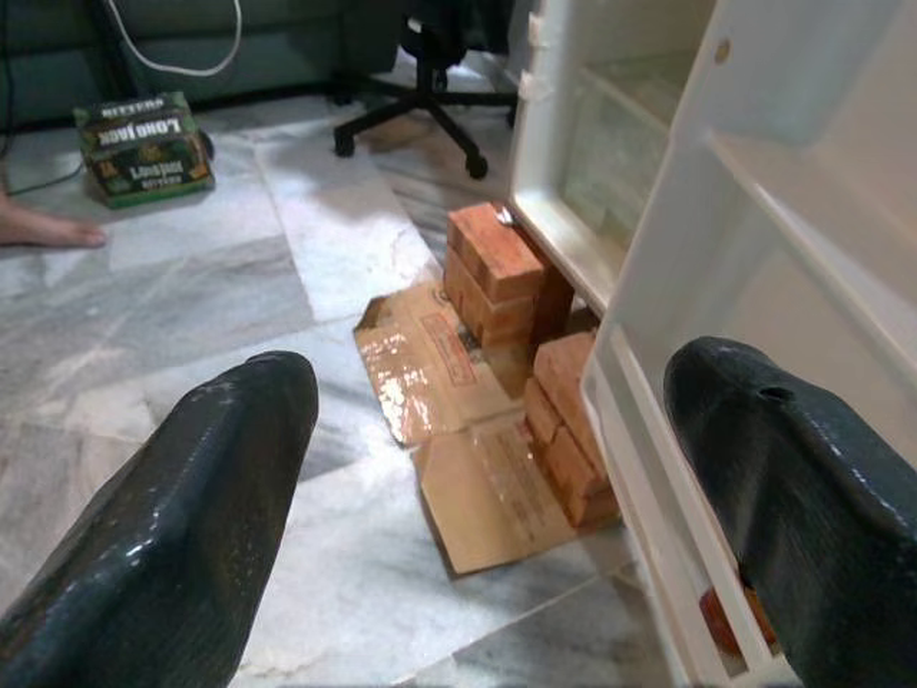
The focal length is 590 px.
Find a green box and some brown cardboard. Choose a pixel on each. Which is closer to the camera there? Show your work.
Green box: at (141, 146), depth: about 124.1 cm
Brown cardboard: at (431, 376), depth: about 102.8 cm
Compare the depths: 102.8 < 124.1
Closer: brown cardboard
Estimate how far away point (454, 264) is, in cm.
108.0
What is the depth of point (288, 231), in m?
1.29
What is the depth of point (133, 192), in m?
1.30
